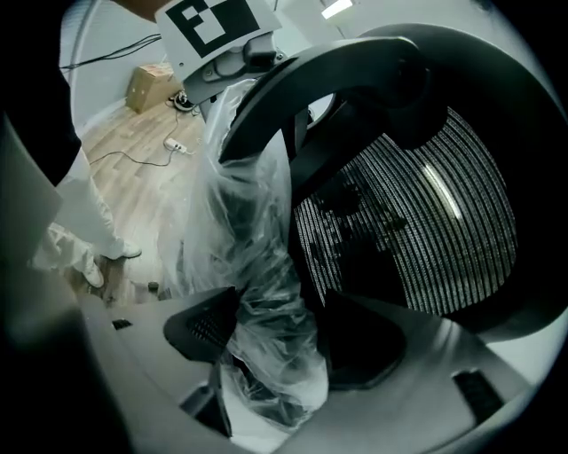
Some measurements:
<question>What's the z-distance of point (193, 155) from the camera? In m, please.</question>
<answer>1.23 m</answer>
